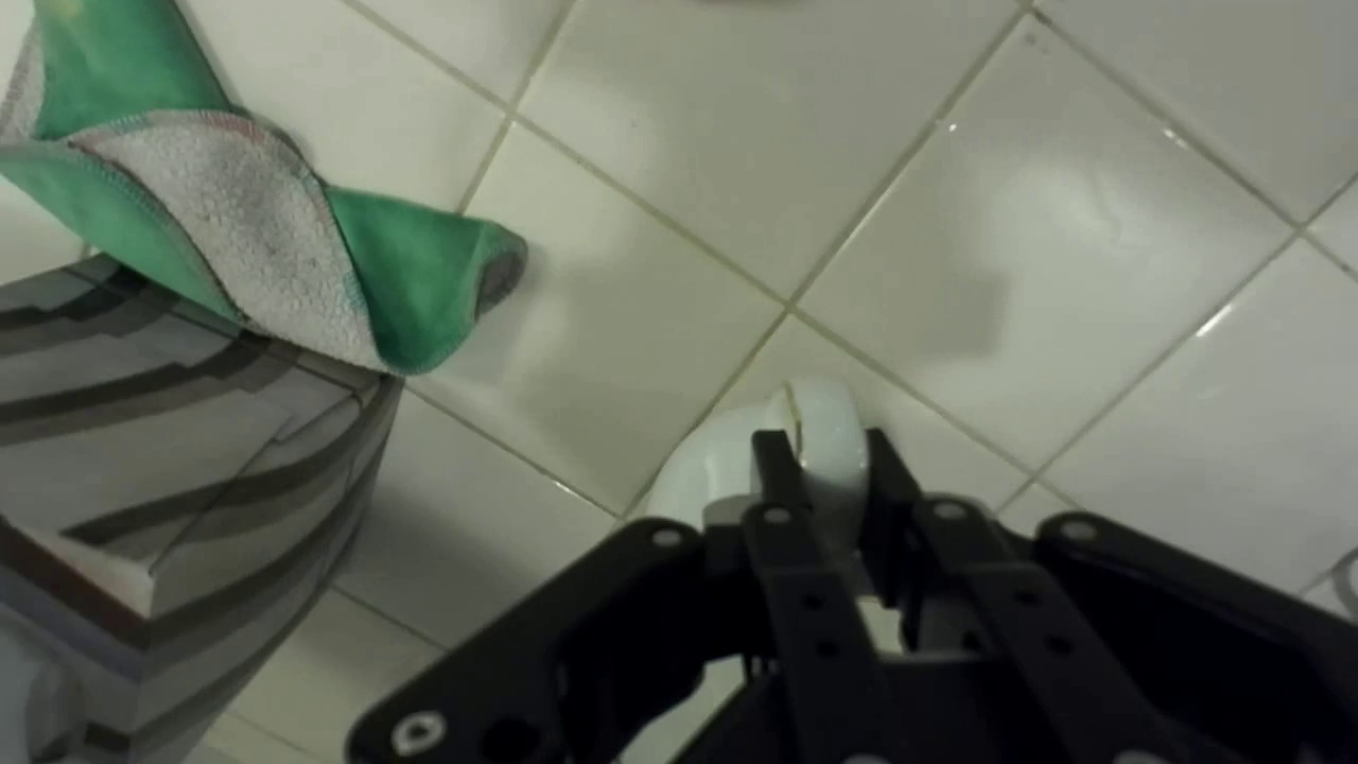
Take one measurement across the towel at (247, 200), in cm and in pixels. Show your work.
Actual size ≈ 17.5 cm
Edge pixels: (24, 48), (459, 345)
Apparent size = sqrt((459 - 24)^2 + (345 - 48)^2) = 527 px
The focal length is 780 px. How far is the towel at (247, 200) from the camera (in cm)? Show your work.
Distance from the camera = focal length * actual size / apparent size = 780 * 17.5 / 527 = 25.9 cm
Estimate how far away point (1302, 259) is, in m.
0.241
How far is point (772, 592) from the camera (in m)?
0.099
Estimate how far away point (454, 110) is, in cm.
25.3
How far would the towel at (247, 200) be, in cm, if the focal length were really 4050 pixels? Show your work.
Distance from the camera = focal length * actual size / apparent size = 4050 * 17.5 / 527 = 134.5 cm
